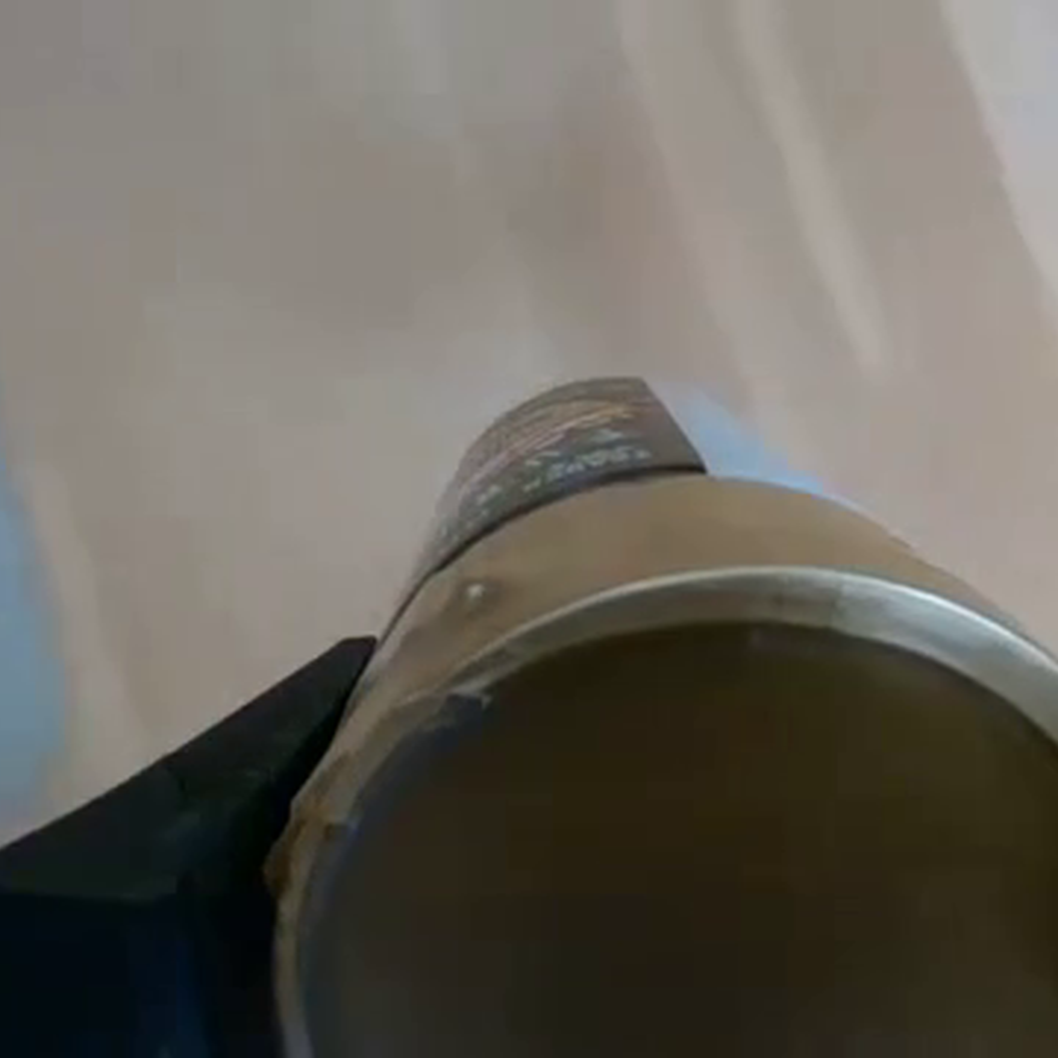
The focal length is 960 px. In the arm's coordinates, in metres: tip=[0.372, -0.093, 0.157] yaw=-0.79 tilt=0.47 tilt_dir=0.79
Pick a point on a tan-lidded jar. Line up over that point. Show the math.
Tan-lidded jar: pixel (724, 809)
Where the gripper would land: (645, 690)
Offset right in the picture ≈ 0.002 m
Offset up in the picture ≈ -0.005 m
Picture right, in the arm's axes = (cos(yaw), sin(yaw)) = (cos(-0.79), sin(-0.79)) = (0.704, -0.710)
Picture up, in the arm's axes = (-sin(yaw), cos(yaw)) = (0.710, 0.704)
Move = offset right × picture right + offset up × picture up = 0.002 × (0.704, -0.710) + (-0.005) × (0.710, 0.704) = (-0.002, -0.005) m
Goal = tip + move = (0.372, -0.093) + (-0.002, -0.005) = (0.370, -0.098) m
Length of the move = √((-0.002)² + (-0.005)²) = 0.005 m
Lined up already (within 0.02 m)? 0.005 < 0.02, so yes
